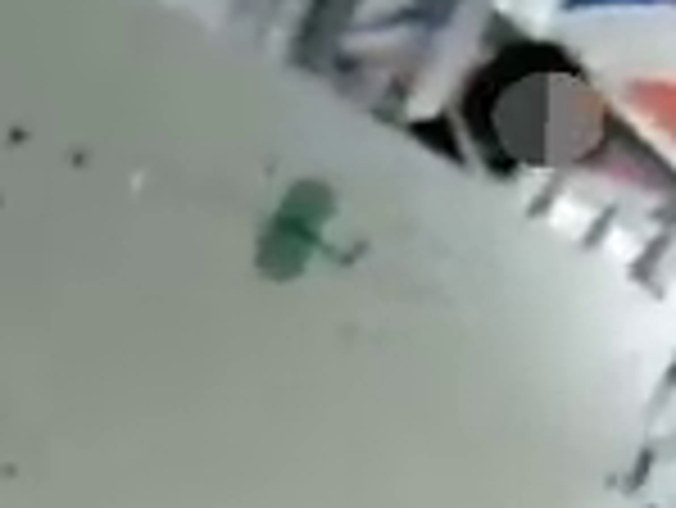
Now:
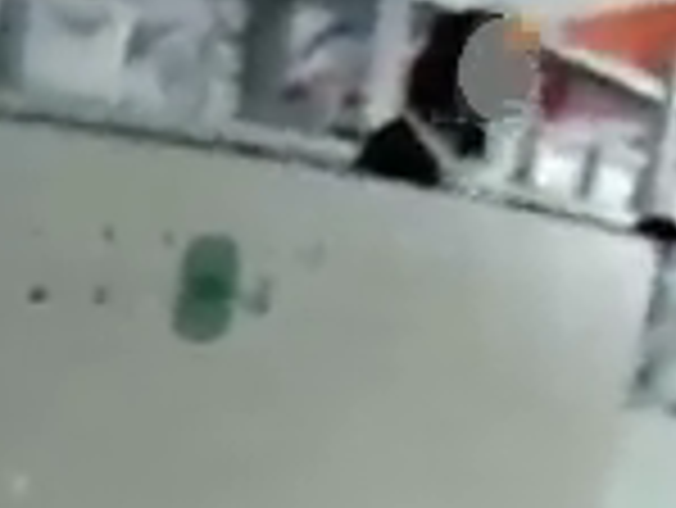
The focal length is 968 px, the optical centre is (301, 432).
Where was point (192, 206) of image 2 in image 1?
[309, 145]
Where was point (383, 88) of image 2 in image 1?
[435, 86]
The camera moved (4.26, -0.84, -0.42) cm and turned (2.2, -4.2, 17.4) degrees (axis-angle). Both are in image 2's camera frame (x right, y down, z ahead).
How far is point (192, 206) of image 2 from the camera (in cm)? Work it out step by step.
Match in image 1: (309, 145)
Lens distortion: too large to triangulate
Estimated depth ≈ 38.5 cm
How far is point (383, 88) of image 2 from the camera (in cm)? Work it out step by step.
Match in image 1: (435, 86)
Lens distortion: too large to triangulate
Estimated depth ≈ 265.2 cm
